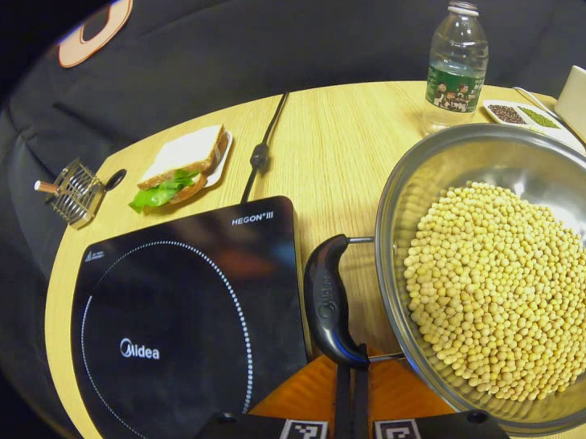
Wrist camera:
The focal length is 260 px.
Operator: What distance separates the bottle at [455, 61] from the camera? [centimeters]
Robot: around 16.3 centimeters
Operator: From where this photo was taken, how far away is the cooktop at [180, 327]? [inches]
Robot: around 5.5 inches
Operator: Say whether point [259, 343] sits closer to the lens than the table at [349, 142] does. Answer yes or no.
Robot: yes
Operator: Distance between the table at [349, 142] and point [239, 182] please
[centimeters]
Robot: around 12.9 centimeters
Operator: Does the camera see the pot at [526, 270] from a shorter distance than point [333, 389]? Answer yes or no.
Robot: no
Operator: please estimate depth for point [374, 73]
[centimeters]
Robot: around 41.1 centimeters
